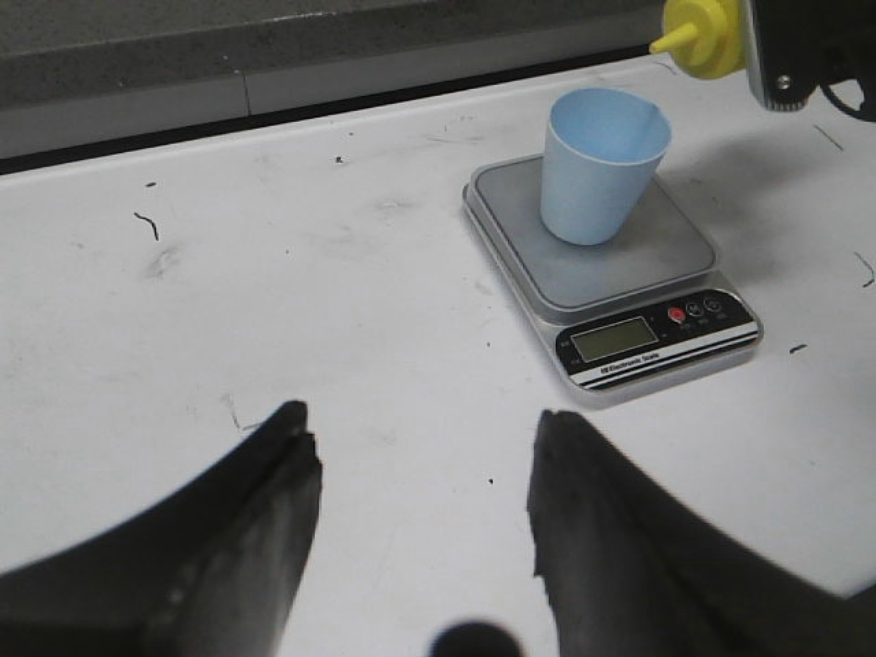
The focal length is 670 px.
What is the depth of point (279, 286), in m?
0.471
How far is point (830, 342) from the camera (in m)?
0.470
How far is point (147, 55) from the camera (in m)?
0.493
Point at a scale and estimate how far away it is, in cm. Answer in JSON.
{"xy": [637, 315], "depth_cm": 44.5}
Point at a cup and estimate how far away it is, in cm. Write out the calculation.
Position in the image: (609, 136)
Endpoints: (590, 243), (616, 89)
Size in the image = √((616 − 590)² + (243 − 89)²) = 156 px
Physical size ≈ 10.0 cm
Depth = focal length × physical size ÷ size in the image = 670 × 10.0 ÷ 156 = 42.9 cm
